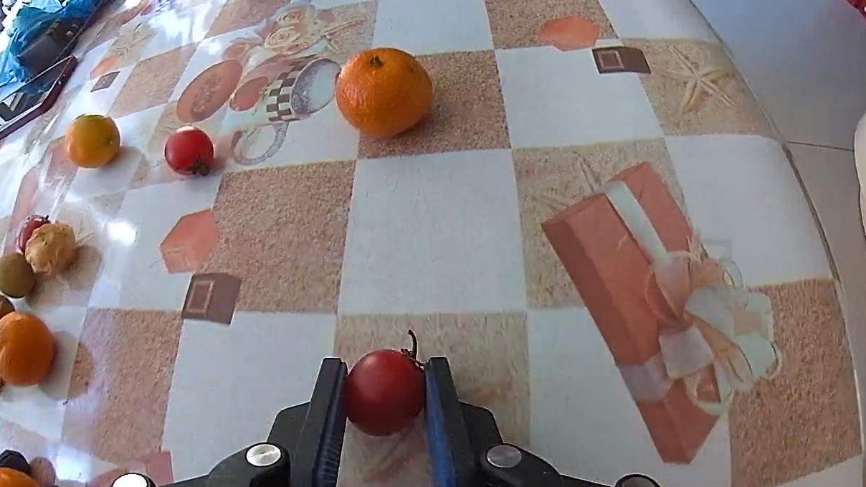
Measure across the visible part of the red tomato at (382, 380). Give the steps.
Actual span ≈ 2.3 cm
Edges: (374, 349), (396, 433)
Span in the image = √((396 − 374)² + (433 − 349)²) = 87 px
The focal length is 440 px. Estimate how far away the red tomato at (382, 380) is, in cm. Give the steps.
Distance from the camera = focal length × actual span ÷ span in the image = 440 × 2.3 ÷ 87 = 11.6 cm
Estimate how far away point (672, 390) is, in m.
0.109
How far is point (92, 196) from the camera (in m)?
0.209
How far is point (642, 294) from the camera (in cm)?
12.4
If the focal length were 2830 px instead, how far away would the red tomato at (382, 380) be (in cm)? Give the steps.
Distance from the camera = focal length × actual span ÷ span in the image = 2830 × 2.3 ÷ 87 = 74.8 cm
